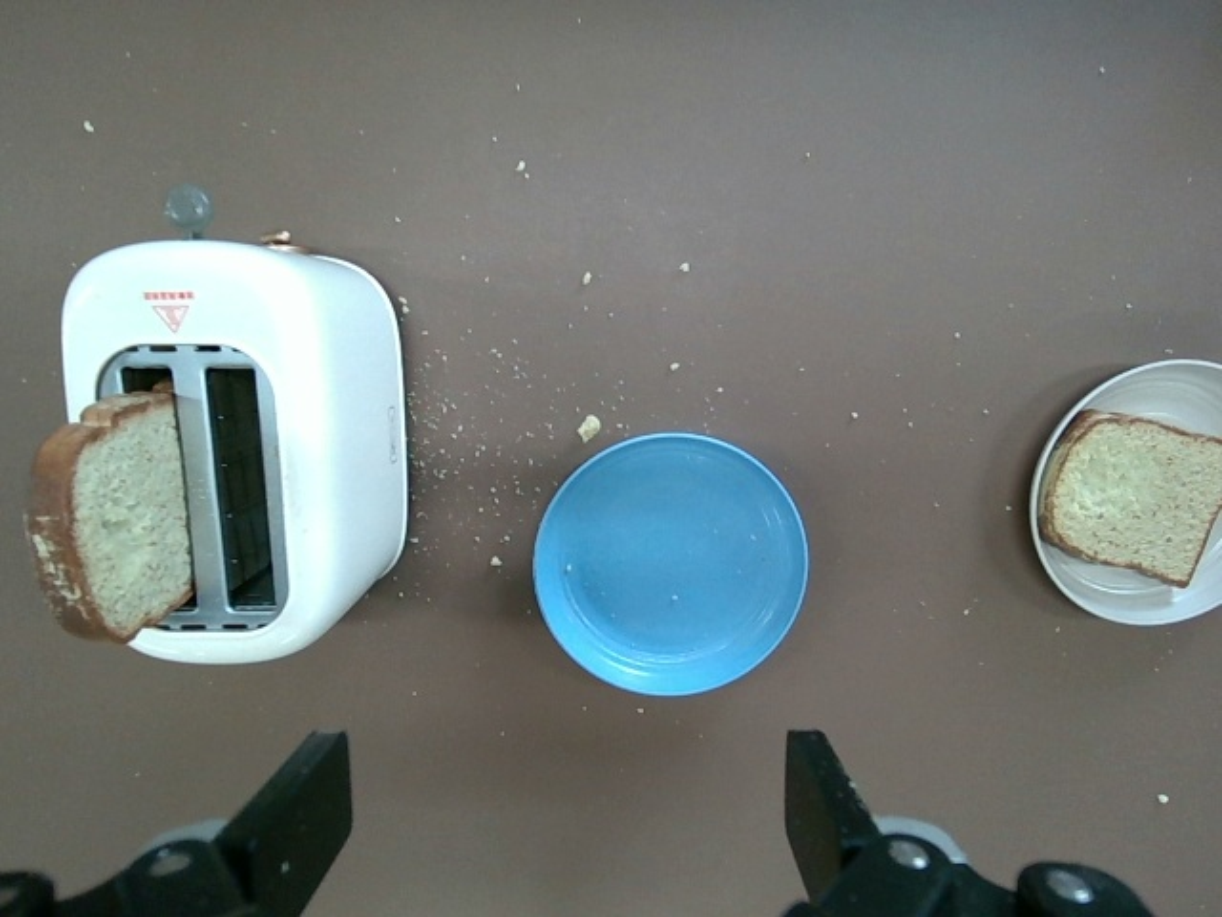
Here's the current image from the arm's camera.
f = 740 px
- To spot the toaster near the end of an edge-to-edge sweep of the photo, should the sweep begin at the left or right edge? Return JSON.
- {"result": "right"}
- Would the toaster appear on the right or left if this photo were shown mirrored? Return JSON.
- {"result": "right"}
